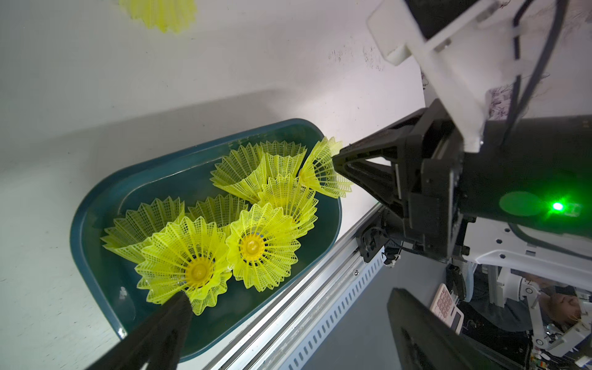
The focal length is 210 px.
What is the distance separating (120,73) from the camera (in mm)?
189

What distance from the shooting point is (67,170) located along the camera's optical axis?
17.4 centimetres

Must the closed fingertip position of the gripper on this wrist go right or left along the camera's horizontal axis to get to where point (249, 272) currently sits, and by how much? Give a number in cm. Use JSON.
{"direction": "left", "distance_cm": 4.0}

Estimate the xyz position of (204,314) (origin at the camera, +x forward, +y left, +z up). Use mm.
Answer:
(217, 92, -130)

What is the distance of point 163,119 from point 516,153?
27.4 cm

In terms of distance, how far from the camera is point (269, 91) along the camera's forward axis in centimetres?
27.6

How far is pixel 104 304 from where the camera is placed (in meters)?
0.144

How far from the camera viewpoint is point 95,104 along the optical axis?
18.1cm

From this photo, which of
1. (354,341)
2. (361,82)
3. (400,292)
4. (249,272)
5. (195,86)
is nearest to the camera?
(400,292)

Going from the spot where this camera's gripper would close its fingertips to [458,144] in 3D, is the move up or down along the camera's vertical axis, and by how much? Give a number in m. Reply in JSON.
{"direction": "up", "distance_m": 0.071}

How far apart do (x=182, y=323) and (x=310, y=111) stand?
11.28 inches

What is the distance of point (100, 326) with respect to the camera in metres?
0.194

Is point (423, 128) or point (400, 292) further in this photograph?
point (423, 128)

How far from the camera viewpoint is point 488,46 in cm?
10.2

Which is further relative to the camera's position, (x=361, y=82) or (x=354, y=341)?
(x=354, y=341)

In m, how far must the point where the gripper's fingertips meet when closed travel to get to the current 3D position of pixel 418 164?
0.104

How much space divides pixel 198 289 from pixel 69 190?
0.137m

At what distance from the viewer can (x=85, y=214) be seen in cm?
13.6

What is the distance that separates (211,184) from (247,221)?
0.076 metres

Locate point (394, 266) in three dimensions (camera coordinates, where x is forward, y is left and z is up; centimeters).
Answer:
(49.2, -24.3, -18.7)

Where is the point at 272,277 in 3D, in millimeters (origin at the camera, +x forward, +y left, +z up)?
(197, 19, -84)

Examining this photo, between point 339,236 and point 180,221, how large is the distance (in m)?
0.276

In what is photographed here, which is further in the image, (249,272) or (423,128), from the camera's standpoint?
(249,272)

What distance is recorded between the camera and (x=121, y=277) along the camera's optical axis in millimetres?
176

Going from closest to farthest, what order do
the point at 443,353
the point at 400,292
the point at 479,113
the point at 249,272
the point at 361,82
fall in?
the point at 443,353 < the point at 400,292 < the point at 479,113 < the point at 249,272 < the point at 361,82

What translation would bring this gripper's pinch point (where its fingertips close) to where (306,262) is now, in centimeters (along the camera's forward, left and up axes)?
(16.0, -1.7, -4.2)
